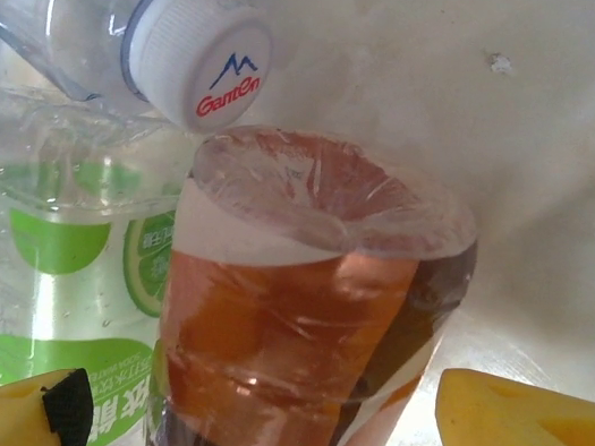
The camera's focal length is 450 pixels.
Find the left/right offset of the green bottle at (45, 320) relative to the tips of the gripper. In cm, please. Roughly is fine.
5 centimetres to the left
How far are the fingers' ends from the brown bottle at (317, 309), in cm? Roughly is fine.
4 centimetres
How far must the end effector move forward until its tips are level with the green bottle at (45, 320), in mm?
17 millimetres
